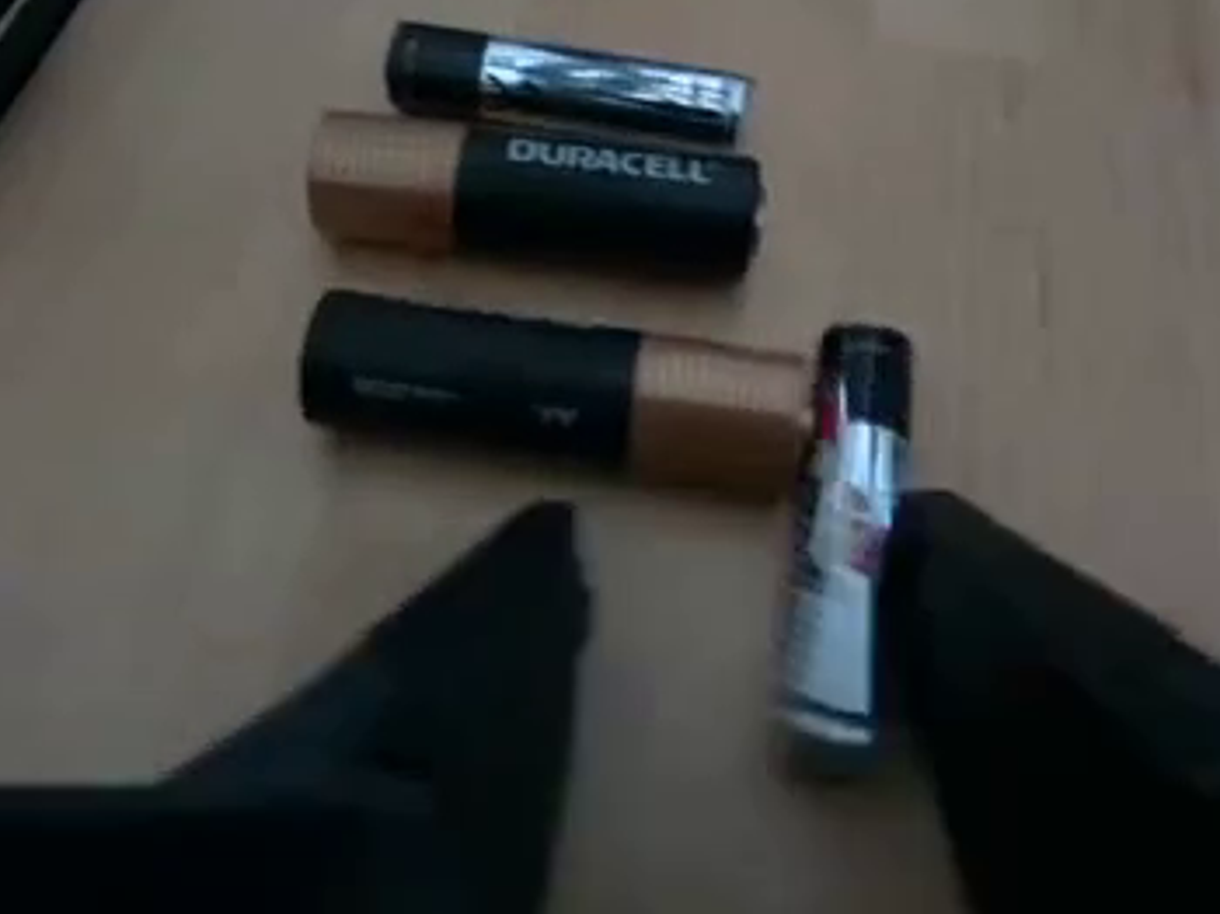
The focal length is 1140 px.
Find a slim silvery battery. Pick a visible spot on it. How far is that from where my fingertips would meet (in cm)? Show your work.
Where the fingertips would meet: pixel (720, 541), depth ~ 10.9 cm
Slim silvery battery: pixel (841, 545), depth ~ 9.1 cm
Forward = object depth - fingertip depth = 9.1 - 10.9 = -1.8 cm
Right of the fingertips ~ 0.8 cm
Down from the fingertips ~ -0.3 cm
Distance = sqrt(forward**2 + right**2 + down**2) = sqrt((-1.8)**2 + 0.8**2 + (-0.3)**2) = 2.0 cm
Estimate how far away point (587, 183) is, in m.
0.110
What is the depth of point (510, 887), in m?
0.076
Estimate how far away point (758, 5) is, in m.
0.128
